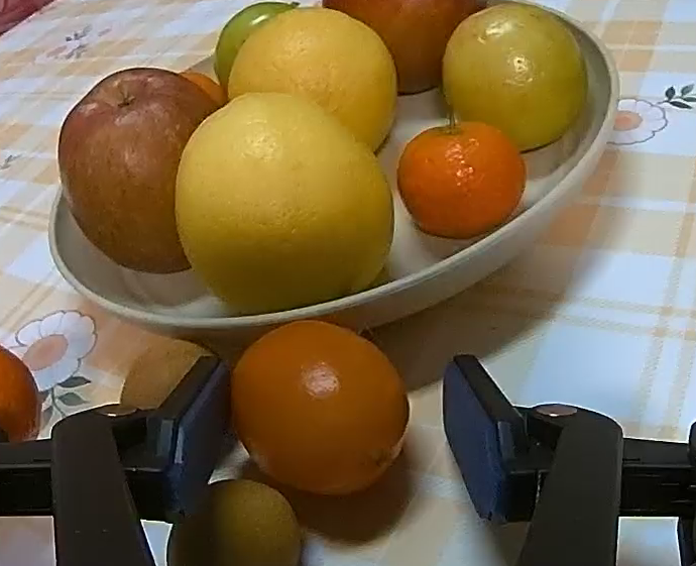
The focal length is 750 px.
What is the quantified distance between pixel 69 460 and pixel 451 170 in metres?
0.137

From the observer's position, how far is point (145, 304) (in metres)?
0.225

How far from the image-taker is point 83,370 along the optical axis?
0.223 meters

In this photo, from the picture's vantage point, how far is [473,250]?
172mm

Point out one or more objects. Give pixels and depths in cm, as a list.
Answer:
- orange (320, 406): 13.3 cm

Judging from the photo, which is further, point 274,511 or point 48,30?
point 48,30

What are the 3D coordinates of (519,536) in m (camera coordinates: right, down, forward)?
(0.035, 0.052, 0.144)

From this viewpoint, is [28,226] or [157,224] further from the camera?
[28,226]

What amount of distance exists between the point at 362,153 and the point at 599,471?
4.61 inches

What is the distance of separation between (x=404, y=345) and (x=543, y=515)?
4.71 inches

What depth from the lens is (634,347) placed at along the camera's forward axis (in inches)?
6.75

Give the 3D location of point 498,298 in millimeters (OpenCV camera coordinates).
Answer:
(40, 4, 198)

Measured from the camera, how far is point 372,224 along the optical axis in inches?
7.23

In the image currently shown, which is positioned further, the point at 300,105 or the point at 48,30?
the point at 48,30

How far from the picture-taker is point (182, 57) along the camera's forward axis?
40.9cm

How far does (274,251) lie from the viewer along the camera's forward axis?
0.178 metres

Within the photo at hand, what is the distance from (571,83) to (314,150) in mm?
88

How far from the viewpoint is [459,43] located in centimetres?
22.6
